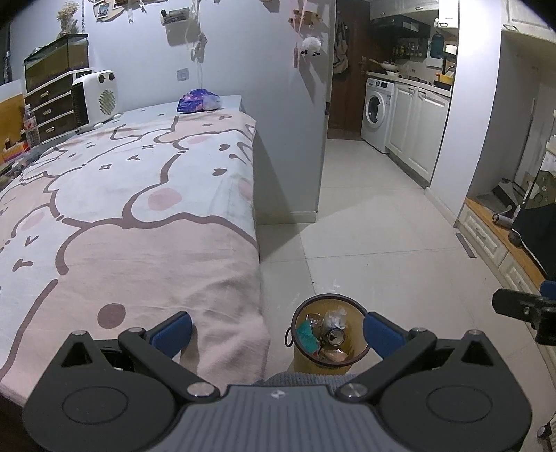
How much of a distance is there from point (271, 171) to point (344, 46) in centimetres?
252.3

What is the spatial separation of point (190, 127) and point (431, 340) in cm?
62.6

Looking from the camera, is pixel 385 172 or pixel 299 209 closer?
pixel 299 209

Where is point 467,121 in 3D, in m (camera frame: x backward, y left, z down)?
(-1.230, -1.293, -0.905)

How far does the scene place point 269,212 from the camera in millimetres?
1487

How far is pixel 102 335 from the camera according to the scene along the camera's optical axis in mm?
146

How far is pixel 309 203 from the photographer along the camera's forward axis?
4.854 ft

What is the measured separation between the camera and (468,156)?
1.314 metres

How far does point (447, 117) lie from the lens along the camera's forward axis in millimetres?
1440

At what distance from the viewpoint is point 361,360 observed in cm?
90.2

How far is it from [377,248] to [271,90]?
39.66 inches

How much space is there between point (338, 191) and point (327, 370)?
1446 millimetres

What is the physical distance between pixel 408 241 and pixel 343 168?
1.044 metres

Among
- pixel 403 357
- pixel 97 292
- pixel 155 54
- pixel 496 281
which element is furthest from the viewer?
pixel 496 281

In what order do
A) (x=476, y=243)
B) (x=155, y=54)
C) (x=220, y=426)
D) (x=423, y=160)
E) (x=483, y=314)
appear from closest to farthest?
(x=220, y=426) < (x=155, y=54) < (x=483, y=314) < (x=476, y=243) < (x=423, y=160)

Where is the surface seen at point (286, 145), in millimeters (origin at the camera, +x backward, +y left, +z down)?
(-1234, -50, -551)

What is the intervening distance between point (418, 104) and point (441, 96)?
1.066ft

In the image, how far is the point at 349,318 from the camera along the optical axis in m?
0.816

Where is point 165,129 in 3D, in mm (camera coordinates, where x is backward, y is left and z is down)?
(-546, 276, -309)

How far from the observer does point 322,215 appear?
1616 millimetres

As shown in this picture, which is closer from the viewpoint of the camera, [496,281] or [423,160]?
[496,281]

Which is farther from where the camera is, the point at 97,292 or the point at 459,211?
the point at 459,211

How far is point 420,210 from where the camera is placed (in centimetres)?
171.9
